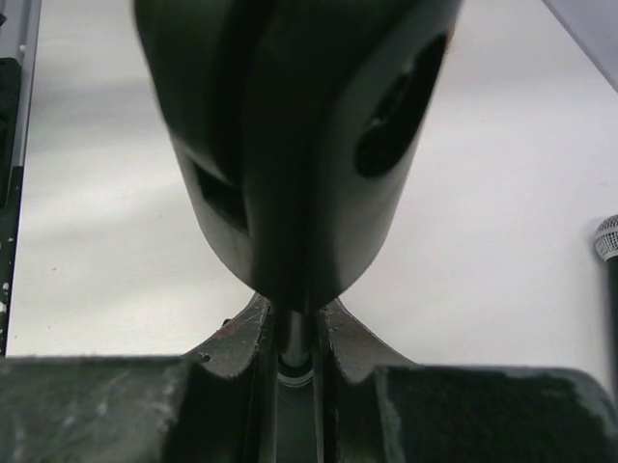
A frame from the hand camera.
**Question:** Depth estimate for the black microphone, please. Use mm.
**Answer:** 347

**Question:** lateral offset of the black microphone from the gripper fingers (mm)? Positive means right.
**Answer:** 280

